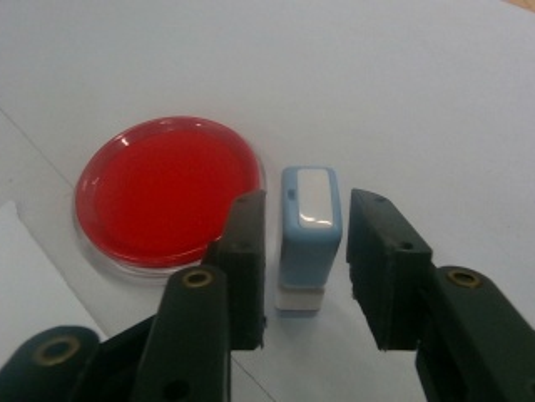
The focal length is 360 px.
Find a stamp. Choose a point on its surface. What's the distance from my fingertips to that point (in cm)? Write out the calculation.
Where the fingertips would meet: at (303, 221), depth ≈ 11.2 cm
Stamp: at (308, 237), depth ≈ 7.9 cm
Ahead = object depth − fingertip depth = 7.9 − 11.2 = -3.3 cm
Right of the fingertips ≈ -0.2 cm
Down from the fingertips ≈ 0.1 cm
Distance = √(ahead² + right² + down²) = √((-3.3)² + (-0.2)² + 0.1²) = 3.3 cm
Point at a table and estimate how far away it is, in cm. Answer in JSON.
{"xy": [463, 108], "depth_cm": 19.8}
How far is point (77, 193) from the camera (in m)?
0.149
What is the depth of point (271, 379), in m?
0.123
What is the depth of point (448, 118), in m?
0.194
